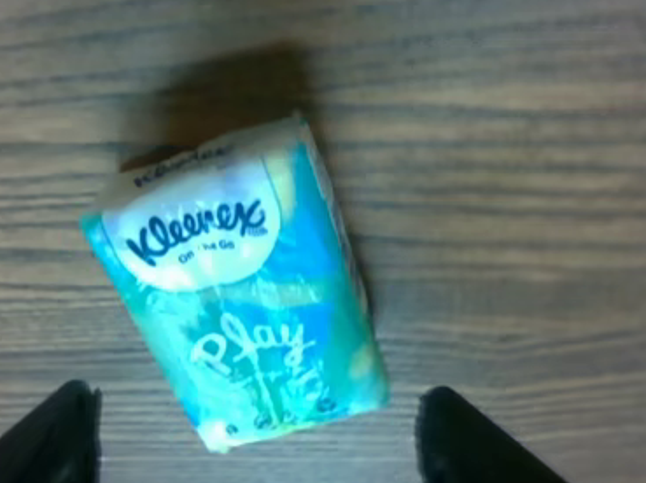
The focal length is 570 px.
Measured along the approach axis, the fingertips are short of the teal packet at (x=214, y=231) by 3.4cm.
To bring the jaws onto the teal packet vertically in the wrist view, the gripper should travel 1.7cm up.
With respect to the gripper tips, the lateral displacement of the teal packet is 1.3cm left.
